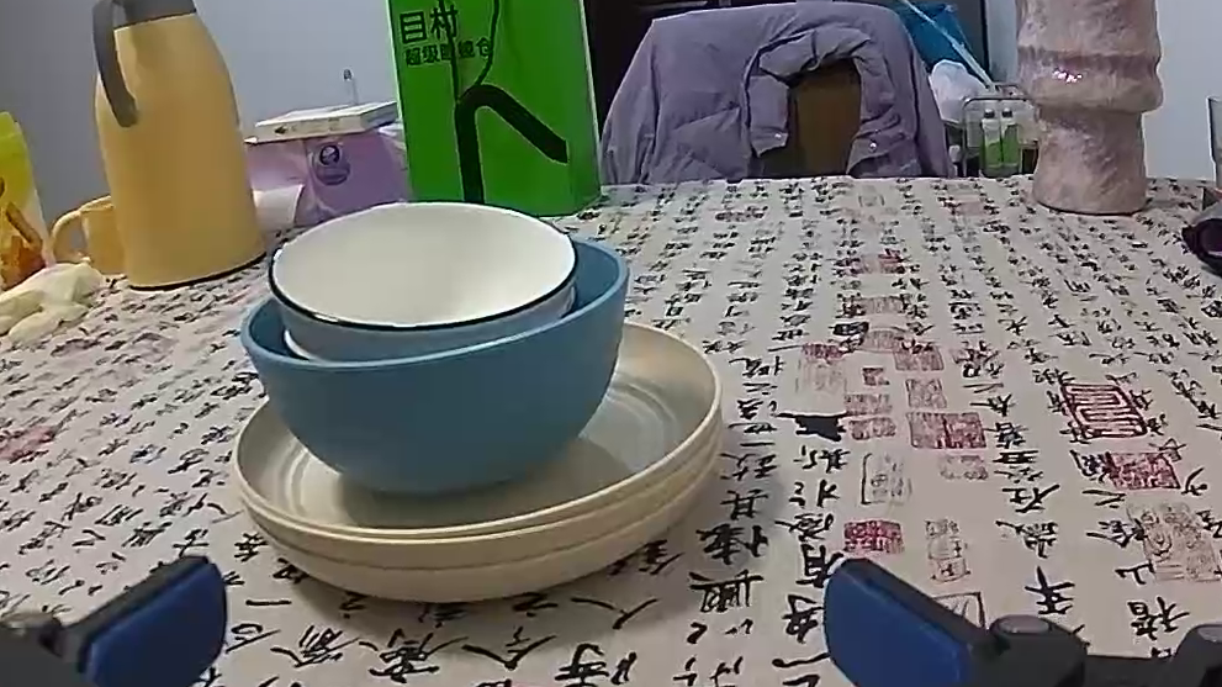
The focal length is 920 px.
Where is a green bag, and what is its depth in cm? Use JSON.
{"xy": [496, 70], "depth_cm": 85.0}
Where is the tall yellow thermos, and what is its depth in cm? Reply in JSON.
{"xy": [169, 138], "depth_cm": 77.0}
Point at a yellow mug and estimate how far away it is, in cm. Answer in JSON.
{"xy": [95, 233], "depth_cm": 90.4}
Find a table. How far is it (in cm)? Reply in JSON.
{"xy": [958, 447], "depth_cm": 36.2}
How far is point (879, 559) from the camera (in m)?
0.298
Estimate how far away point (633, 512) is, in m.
0.295
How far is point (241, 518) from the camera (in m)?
0.385
